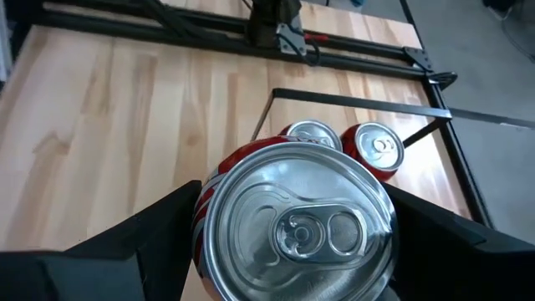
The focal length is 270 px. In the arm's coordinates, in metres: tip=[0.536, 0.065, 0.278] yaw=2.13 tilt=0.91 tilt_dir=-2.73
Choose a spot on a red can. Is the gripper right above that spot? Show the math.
Red can: pixel (297, 221)
Where the gripper would land: (290, 195)
Offset right in the image ≈ -0.003 m
Offset up in the image ≈ -0.016 m
Image right, in the arm's axes = (cos(yaw), sin(yaw)) = (cos(2.13), sin(2.13)) = (-0.531, 0.848)
Image up, in the arm's axes = (-sin(yaw), cos(yaw)) = (-0.848, -0.531)
Move = offset right · image right + offset up · image up = -0.003 · (-0.531, 0.848) + (-0.016) · (-0.848, -0.531) = (0.015, 0.006) m
Goal = tip + move = (0.536, 0.065) + (0.015, 0.006) = (0.551, 0.071) m
Length of the move = √(0.015² + 0.006²) = 0.016 m
Lined up (within 0.02 m)? 0.016 < 0.02, so yes
